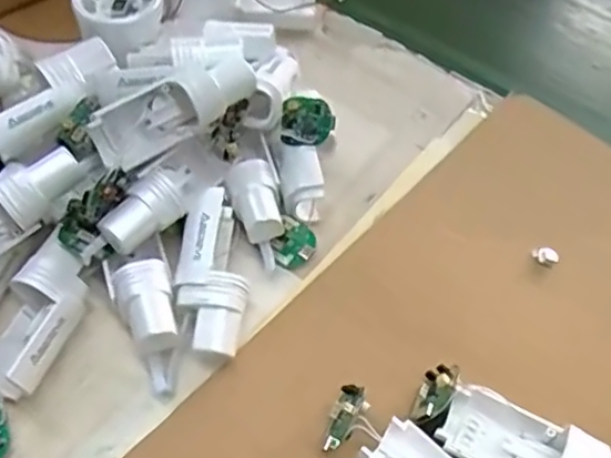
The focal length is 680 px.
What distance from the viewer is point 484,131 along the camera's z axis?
0.451m

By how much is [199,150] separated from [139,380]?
0.443 ft

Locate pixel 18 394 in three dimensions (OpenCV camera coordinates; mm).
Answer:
(-144, 83, 338)

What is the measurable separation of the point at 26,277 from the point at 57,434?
8.2 cm

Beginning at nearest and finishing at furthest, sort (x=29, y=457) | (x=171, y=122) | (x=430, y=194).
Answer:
(x=29, y=457) → (x=171, y=122) → (x=430, y=194)

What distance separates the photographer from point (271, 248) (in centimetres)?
39.2

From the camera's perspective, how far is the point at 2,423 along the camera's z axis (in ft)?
1.114

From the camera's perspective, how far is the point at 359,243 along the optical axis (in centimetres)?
40.5

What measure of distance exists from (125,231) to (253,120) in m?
0.119

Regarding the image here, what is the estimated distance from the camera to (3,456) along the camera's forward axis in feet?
1.091

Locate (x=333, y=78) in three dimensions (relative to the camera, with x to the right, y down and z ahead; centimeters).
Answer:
(2.0, -10.8, 48.4)

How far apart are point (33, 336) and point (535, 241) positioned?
0.933 ft

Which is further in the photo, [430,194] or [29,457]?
[430,194]

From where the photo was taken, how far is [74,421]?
1.133 feet

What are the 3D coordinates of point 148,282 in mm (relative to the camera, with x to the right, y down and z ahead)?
(-81, 27, 347)

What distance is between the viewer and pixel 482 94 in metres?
0.484

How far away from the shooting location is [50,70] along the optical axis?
38.6 centimetres

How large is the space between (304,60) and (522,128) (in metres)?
0.162

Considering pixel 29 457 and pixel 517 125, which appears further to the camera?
pixel 517 125

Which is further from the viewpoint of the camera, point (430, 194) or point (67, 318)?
point (430, 194)

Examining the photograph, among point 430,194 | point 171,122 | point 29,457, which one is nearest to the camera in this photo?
point 29,457

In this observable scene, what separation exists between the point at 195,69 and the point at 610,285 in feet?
0.885

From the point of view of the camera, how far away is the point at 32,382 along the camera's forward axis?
1.112 ft
